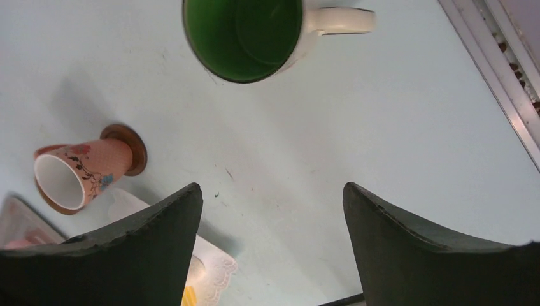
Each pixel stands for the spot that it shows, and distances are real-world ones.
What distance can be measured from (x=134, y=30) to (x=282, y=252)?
0.384 metres

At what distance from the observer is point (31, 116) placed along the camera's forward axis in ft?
1.585

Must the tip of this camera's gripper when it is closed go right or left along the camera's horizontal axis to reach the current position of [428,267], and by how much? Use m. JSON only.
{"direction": "right", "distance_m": 0.039}

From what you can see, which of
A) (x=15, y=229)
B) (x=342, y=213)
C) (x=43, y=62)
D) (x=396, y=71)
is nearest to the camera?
(x=396, y=71)

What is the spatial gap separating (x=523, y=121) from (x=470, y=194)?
0.094m

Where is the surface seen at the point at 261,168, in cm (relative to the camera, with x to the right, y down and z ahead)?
(-1.6, 2.1, 38.8)

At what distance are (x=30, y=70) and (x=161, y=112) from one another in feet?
0.813

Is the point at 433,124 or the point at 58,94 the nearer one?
the point at 433,124

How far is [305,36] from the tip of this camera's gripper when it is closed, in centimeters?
12.8

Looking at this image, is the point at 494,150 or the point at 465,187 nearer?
the point at 494,150

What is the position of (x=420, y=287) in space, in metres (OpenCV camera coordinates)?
(0.038, 0.035, 0.070)

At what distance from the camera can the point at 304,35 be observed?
0.681 ft

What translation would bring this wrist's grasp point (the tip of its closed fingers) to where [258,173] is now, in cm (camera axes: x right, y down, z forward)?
(-2.0, 1.1, 24.3)

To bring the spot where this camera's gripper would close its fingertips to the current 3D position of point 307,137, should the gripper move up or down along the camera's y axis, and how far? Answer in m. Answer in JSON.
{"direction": "up", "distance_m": 0.038}

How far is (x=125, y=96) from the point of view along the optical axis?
408 millimetres

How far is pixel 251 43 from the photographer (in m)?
0.313

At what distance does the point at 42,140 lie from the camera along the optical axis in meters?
0.498

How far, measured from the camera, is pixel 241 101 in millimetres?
358

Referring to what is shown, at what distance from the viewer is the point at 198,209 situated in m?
0.143

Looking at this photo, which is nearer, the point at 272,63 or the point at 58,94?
the point at 272,63

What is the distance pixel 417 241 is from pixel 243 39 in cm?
29.5

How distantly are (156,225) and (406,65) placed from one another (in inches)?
11.48

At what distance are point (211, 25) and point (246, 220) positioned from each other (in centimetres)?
28.5

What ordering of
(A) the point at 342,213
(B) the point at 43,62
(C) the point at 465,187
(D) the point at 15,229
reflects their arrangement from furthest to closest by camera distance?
(D) the point at 15,229 > (B) the point at 43,62 > (A) the point at 342,213 > (C) the point at 465,187

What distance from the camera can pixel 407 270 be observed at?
0.077 meters

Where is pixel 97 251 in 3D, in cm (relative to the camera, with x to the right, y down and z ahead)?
(-4.0, 2.2, 6.2)

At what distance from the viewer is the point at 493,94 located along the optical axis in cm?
27.7
